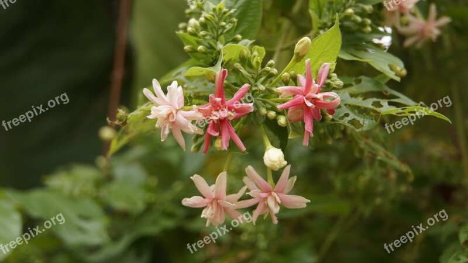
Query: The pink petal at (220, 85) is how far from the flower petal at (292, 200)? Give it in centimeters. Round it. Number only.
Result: 7
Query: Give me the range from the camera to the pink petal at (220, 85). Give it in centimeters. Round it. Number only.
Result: 37
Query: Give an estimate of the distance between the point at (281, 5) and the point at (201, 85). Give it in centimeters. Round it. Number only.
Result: 11
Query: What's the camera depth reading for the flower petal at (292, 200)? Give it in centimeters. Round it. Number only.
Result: 39
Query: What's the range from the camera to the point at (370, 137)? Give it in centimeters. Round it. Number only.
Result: 46
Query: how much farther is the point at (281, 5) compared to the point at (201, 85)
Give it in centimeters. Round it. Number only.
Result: 7
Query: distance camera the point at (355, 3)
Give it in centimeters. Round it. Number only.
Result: 44
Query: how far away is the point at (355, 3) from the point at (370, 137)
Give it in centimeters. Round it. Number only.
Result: 8
